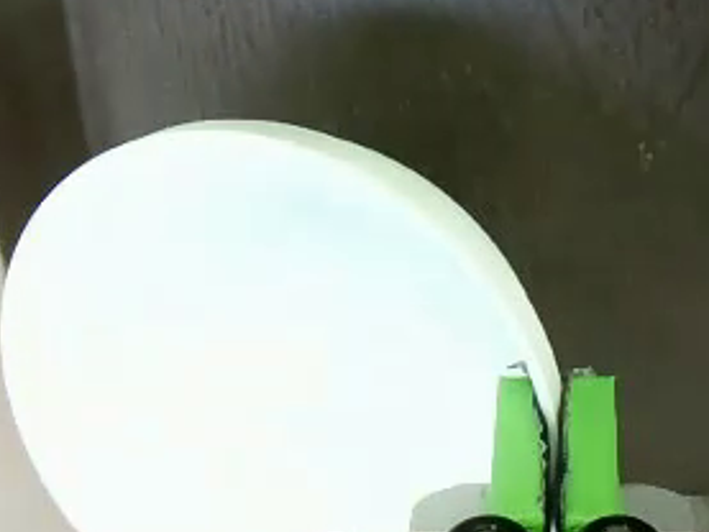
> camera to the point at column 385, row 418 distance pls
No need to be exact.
7 in
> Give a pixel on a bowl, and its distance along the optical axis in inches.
column 254, row 318, 7 in
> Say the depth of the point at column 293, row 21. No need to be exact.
8 in
